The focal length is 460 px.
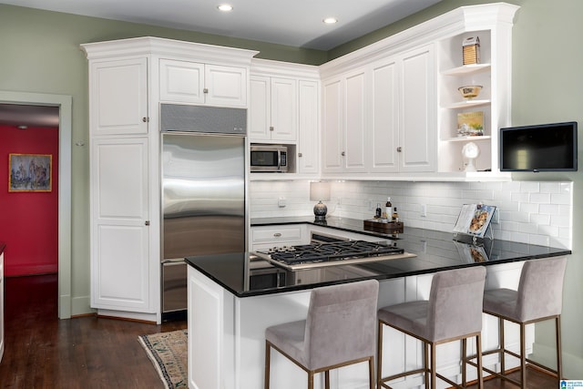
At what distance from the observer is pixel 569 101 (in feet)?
10.0

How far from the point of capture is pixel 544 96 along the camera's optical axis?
320 centimetres

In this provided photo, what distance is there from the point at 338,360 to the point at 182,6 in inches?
139

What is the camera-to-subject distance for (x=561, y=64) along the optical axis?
10.2ft

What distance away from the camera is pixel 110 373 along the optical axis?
10.5 feet

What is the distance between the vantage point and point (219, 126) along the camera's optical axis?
14.6 ft

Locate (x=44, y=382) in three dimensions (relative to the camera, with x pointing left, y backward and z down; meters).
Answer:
(1.64, -3.04, 1.24)

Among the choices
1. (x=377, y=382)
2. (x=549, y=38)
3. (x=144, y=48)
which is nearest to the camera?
(x=377, y=382)

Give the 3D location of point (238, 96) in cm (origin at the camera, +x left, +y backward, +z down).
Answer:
(53, -457, -98)

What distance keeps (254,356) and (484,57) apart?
2803 millimetres

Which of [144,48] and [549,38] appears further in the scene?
[144,48]

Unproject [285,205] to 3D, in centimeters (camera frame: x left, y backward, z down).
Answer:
(7, -542, 13)

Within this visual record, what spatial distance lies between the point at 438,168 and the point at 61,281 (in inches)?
142

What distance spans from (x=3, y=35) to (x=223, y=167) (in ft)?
7.60

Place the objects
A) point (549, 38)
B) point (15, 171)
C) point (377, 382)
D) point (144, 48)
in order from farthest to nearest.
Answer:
1. point (15, 171)
2. point (144, 48)
3. point (549, 38)
4. point (377, 382)

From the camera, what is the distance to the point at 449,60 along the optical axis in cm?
363

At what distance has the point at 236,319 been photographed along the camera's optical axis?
7.58 ft

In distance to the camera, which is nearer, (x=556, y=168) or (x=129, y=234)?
(x=556, y=168)

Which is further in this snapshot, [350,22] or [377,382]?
[350,22]

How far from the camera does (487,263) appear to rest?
2688 mm

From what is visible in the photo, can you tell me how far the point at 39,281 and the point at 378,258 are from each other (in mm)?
5026

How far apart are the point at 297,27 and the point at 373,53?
3.29 ft

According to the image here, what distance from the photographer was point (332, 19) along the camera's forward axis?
4.59m
